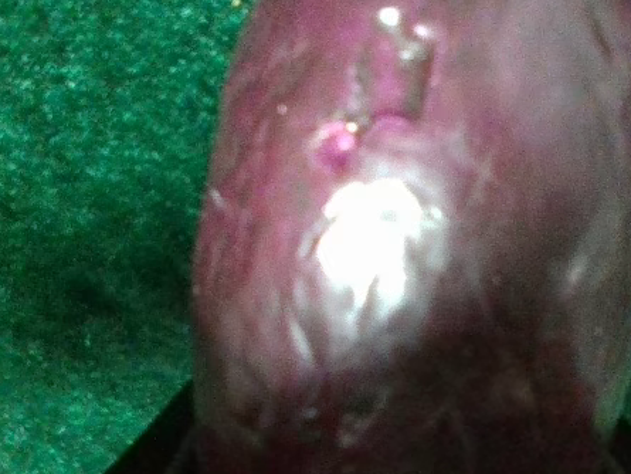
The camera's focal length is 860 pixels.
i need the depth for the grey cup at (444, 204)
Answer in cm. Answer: not found
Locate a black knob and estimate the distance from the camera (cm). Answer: no black knob in view
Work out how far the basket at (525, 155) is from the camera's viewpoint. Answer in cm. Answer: can't see any basket
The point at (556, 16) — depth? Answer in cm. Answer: 7.2
